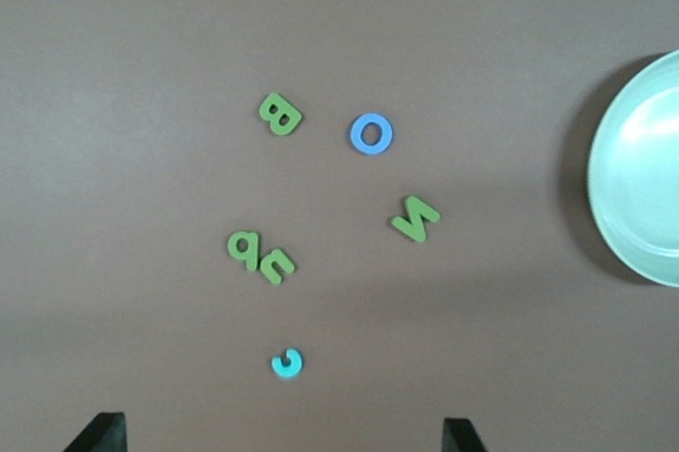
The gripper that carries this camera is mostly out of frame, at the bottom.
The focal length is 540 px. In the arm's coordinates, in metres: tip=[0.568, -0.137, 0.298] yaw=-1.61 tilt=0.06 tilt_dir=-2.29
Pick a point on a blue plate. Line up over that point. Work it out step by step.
Blue plate: pixel (672, 161)
Where the gripper would land: (289, 270)
Gap right in the image ≈ 0.328 m
Gap up in the image ≈ 0.087 m
Image right, in the arm's axes = (cos(yaw), sin(yaw)) = (cos(-1.61), sin(-1.61)) = (-0.039, -0.999)
Image up, in the arm's axes = (-sin(yaw), cos(yaw)) = (0.999, -0.039)
Move = gap right * image right + gap up * image up = 0.328 * (-0.039, -0.999) + 0.087 * (0.999, -0.039) = (0.074, -0.331) m
New position = tip + move = (0.568, -0.137) + (0.074, -0.331) = (0.642, -0.468) m
Length of the move = sqrt(0.074^2 + (-0.331)^2) = 0.339 m
Already lined up (within 0.02 m)? 0.339 >= 0.02, so no
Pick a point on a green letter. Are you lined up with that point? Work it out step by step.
Green letter: pixel (276, 110)
Where the gripper would land: (289, 270)
Gap right in the image ≈ -0.008 m
Gap up in the image ≈ 0.132 m
Image right, in the arm's axes = (cos(yaw), sin(yaw)) = (cos(-1.61), sin(-1.61)) = (-0.039, -0.999)
Image up, in the arm's axes = (-sin(yaw), cos(yaw)) = (0.999, -0.039)
Move = gap right * image right + gap up * image up = -0.008 * (-0.039, -0.999) + 0.132 * (0.999, -0.039) = (0.132, 0.003) m
New position = tip + move = (0.568, -0.137) + (0.132, 0.003) = (0.700, -0.134) m
Length of the move = sqrt(0.132^2 + 0.003^2) = 0.132 m
Lined up (within 0.02 m)? 0.132 >= 0.02, so no
